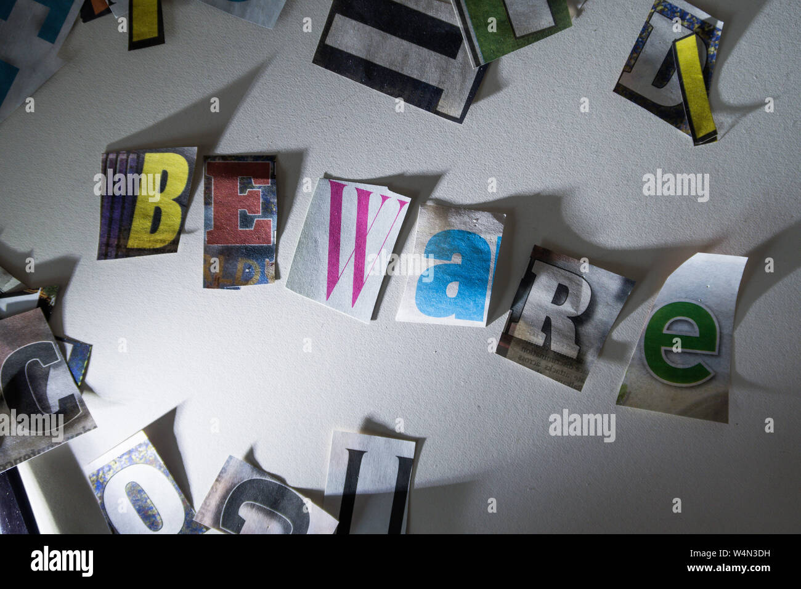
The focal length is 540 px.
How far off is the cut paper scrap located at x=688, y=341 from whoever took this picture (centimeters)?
Close to 12.4 cm.
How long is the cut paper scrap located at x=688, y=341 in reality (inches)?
It's about 1.5 in long.
